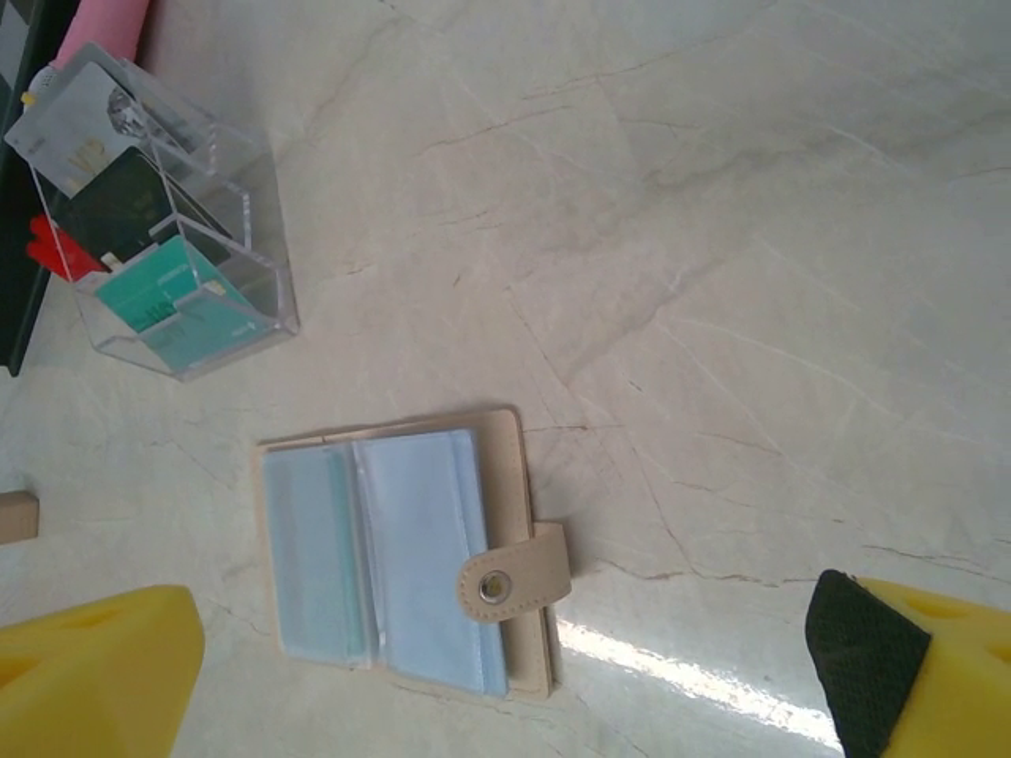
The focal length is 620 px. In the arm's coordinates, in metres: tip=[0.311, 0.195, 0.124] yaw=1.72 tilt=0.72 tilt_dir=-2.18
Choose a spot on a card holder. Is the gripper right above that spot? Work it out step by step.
Card holder: at (419, 553)
Going straight down, the gripper lands at: (709, 499)
Error right in the picture ≈ -0.106 m
Error up in the picture ≈ -0.028 m
Picture right, in the arm's axes = (cos(yaw), sin(yaw)) = (cos(1.72), sin(1.72)) = (-0.149, 0.989)
Picture up, in the arm's axes = (-sin(yaw), cos(yaw)) = (-0.989, -0.149)
Move = error right × picture right + error up × picture up = -0.106 × (-0.149, 0.989) + (-0.028) × (-0.989, -0.149) = (0.043, -0.101) m
Goal = tip + move = (0.311, 0.195) + (0.043, -0.101) = (0.354, 0.094) m
Length of the move = √(0.043² + (-0.101)²) = 0.110 m
Lined up (within 0.02 m)? 0.110 ≥ 0.02, so no
